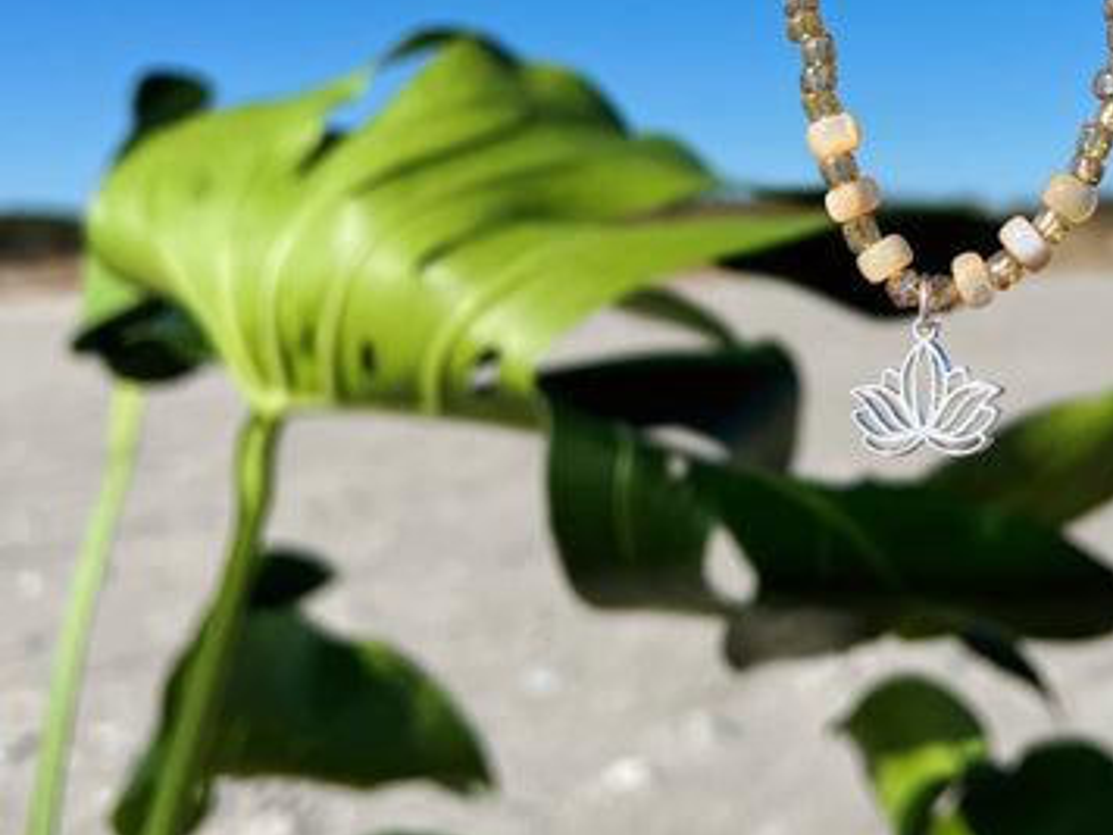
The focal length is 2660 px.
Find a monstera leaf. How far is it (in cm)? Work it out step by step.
Pixel: (392, 232)
Edge pixels: (92, 258), (817, 220)
Span in the image = sqrt((817 - 92)^2 + (258 - 220)^2) = 726 px
Real span ≈ 16.1 cm
Depth = focal length * real span / span in the image = 2660 * 16.1 / 726 = 59.0 cm
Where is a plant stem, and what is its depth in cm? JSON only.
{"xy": [176, 780], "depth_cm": 56.8}
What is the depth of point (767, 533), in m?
0.537
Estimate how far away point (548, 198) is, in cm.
60.0
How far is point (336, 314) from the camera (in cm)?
56.9
